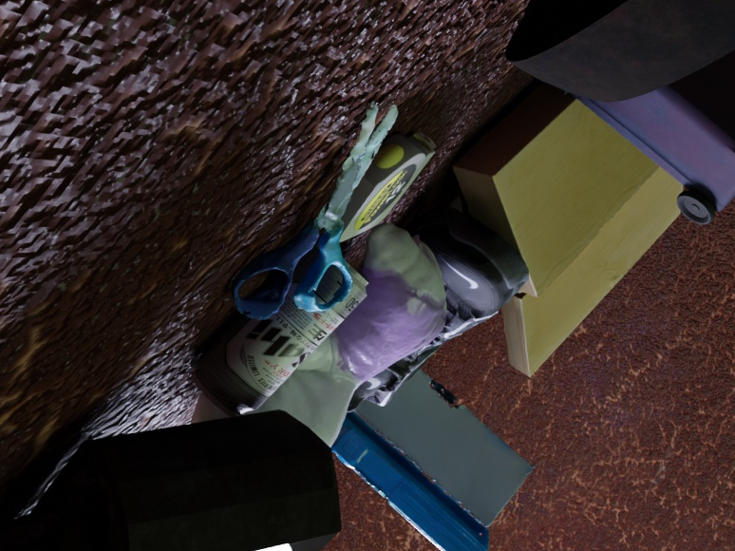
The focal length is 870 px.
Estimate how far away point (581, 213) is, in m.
0.719
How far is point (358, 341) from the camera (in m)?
0.541
